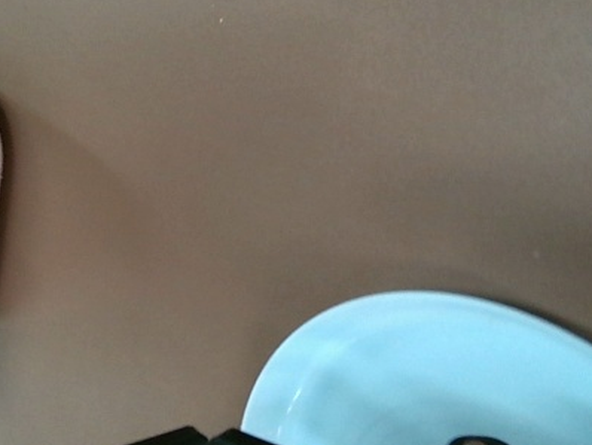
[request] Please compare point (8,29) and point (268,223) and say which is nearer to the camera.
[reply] point (268,223)
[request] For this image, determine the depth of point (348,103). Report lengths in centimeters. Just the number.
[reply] 21.6
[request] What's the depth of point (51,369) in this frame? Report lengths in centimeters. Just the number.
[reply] 37.8
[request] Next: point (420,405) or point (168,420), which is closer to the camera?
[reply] point (420,405)
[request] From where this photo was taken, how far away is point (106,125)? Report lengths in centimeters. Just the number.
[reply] 31.3
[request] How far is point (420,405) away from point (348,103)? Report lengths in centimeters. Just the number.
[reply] 11.1
